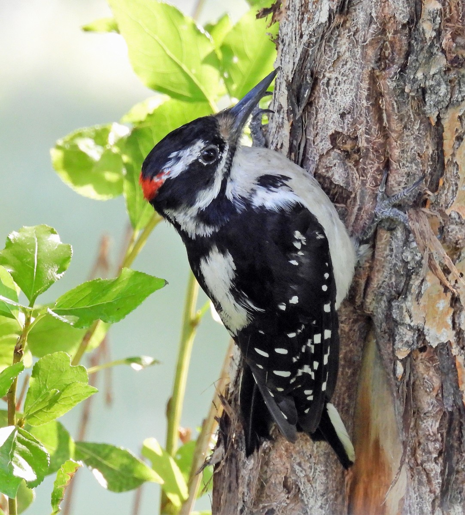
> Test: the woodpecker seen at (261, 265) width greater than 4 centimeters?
yes
